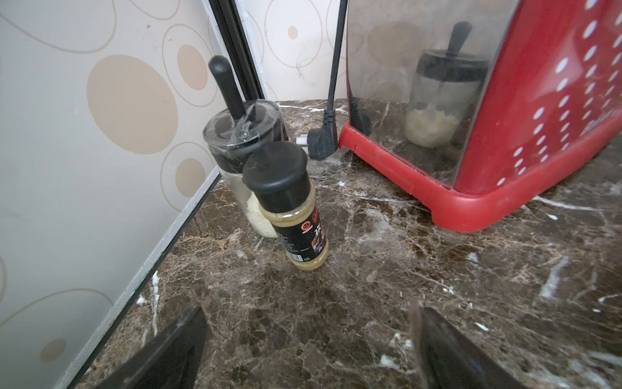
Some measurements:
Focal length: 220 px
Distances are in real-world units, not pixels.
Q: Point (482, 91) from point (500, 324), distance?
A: My estimate is 14 cm.
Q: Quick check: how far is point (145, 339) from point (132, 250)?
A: Straight line: 13 cm.
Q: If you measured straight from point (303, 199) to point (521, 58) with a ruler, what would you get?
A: It comes to 13 cm.
